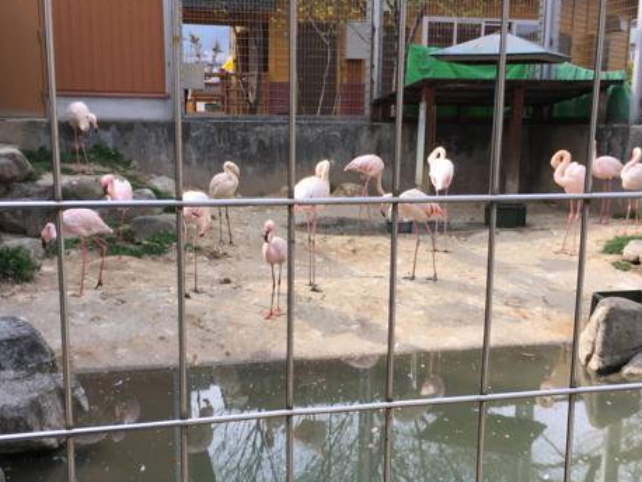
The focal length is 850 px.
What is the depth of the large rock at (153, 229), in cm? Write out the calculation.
Opposite edges: (131, 227), (175, 227)
Physical size ≈ 36.9 cm
Size in pixels = 175 - 131 = 44 px
Depth = focal length * physical size / size in pixels = 850 * 36.9 / 44 = 712.8 cm
